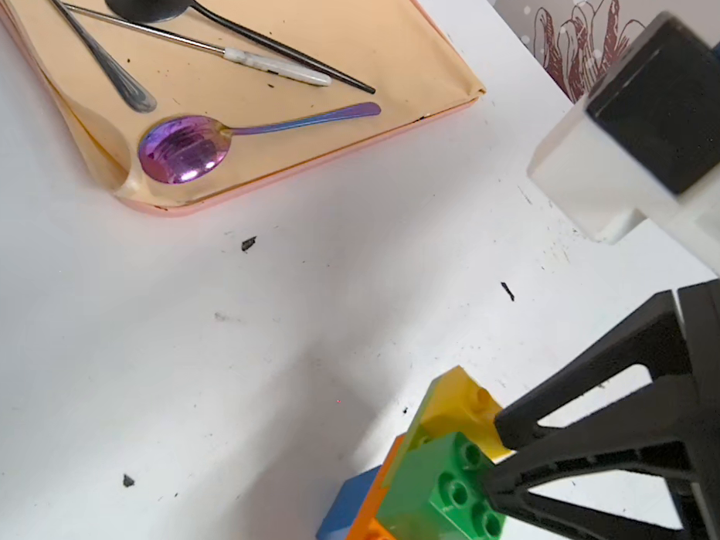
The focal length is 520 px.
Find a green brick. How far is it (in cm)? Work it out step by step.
Pixel: (436, 513)
Endpoints: (377, 519), (483, 492)
Size in the image = √((483 - 377)² + (519 - 492)²) = 109 px
Real size ≈ 4.1 cm
Depth = focal length × real size / size in the image = 520 × 4.1 / 109 = 19.6 cm
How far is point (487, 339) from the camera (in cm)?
37.7
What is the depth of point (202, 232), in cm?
30.5
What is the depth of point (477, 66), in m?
0.562
